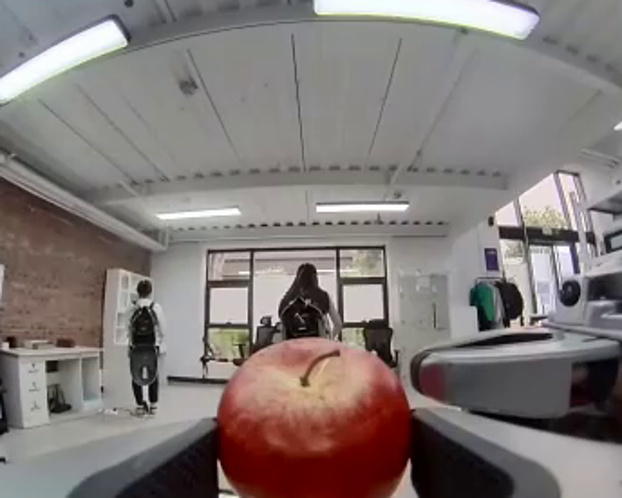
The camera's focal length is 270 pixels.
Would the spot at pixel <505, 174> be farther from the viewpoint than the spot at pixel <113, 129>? yes
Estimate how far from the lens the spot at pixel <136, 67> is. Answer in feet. 4.8
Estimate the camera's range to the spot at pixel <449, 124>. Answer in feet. 7.1
